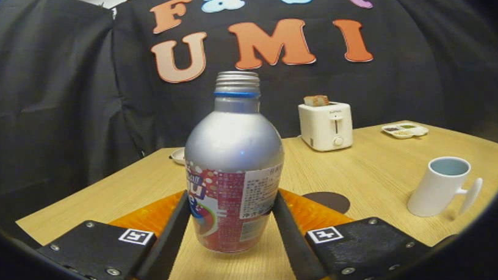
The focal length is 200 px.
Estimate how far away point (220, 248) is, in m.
0.118
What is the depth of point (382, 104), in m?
0.756
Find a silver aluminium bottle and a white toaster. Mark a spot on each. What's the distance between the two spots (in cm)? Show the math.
Silver aluminium bottle: at (235, 155), depth: about 9.8 cm
White toaster: at (324, 120), depth: about 54.7 cm
Offset across the image: about 29.6 cm
Depth offset = 54.7 - 9.8 = 44.9 cm
Total distance = sqrt(offset across the image^2 + depth offset^2) = sqrt(29.6^2 + 44.9^2) = 53.8 cm
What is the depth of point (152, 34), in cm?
99.4
